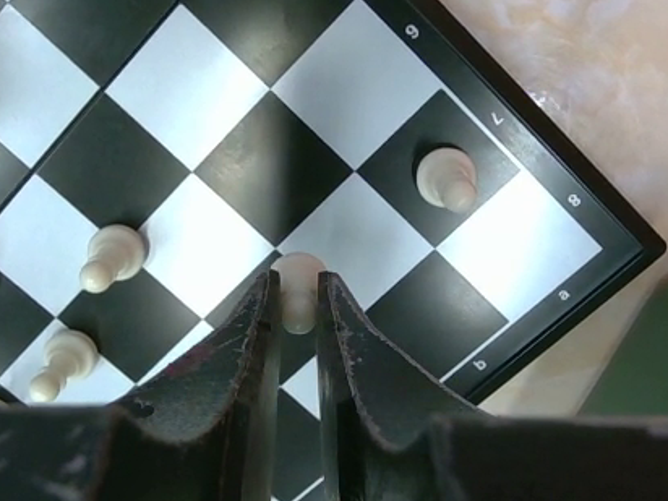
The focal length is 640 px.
Q: Suppose a robot must pull the pale pawn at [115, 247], not push it, so it ends up further off-centre in the image. Which side of the pale pawn should the gripper hold, right or left?
A: left
Q: Is there more horizontal room between the pale pawn and the right edge of the photo than between it and the left edge?
A: yes
